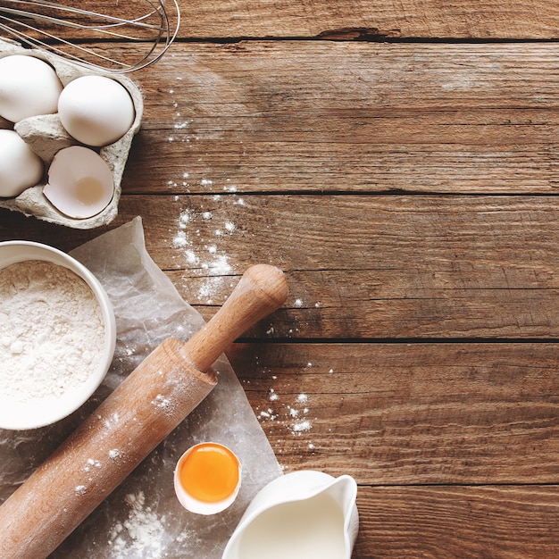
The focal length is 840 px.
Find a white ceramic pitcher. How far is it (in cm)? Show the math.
Position in the image: (299, 520)
Edge pixels: (229, 539), (354, 502)
Span in pixels = sqrt((354 - 229)^2 + (539 - 502)^2) = 130 px
True span ≈ 8.4 cm
Distance from the camera = focal length * true span / span in pixels = 840 * 8.4 / 130 = 54.3 cm
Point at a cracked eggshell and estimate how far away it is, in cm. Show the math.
Position in the image: (79, 182)
Edge pixels: (68, 147), (89, 217)
Span in pixels = sqrt((89 - 68)^2 + (217 - 147)^2) = 73 px
True span ≈ 4.7 cm
Distance from the camera = focal length * true span / span in pixels = 840 * 4.7 / 73 = 54.1 cm
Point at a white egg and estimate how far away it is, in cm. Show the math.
Position in the image: (95, 110)
Edge pixels: (59, 98), (133, 122)
Span in pixels = sqrt((133 - 59)^2 + (122 - 98)^2) = 78 px
True span ≈ 4.7 cm
Distance from the camera = focal length * true span / span in pixels = 840 * 4.7 / 78 = 50.6 cm
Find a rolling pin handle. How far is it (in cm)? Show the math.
Position in the image: (237, 314)
Edge pixels: (189, 362), (280, 270)
Span in pixels = sqrt((280 - 189)^2 + (362 - 270)^2) = 129 px
True span ≈ 8.3 cm
Distance from the camera = focal length * true span / span in pixels = 840 * 8.3 / 129 = 54.0 cm
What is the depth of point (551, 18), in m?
0.577
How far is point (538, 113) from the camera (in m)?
0.577
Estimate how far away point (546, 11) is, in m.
0.576
